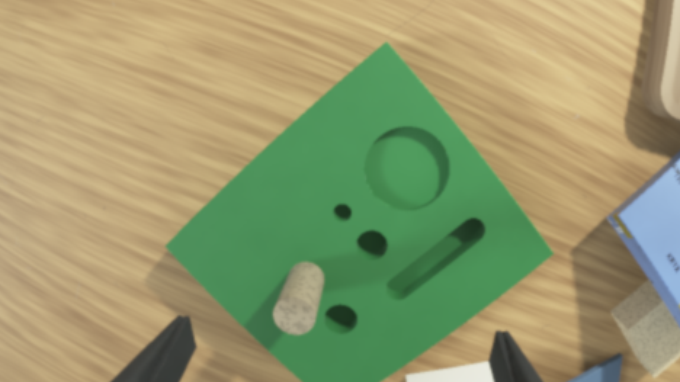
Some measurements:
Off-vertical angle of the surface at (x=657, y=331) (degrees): 90
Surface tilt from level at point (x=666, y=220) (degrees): 23
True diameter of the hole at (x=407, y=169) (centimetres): 3.5
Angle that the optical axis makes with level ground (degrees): 76
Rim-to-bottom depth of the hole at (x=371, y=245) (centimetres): 1.0
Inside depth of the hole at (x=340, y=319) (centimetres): 1.0
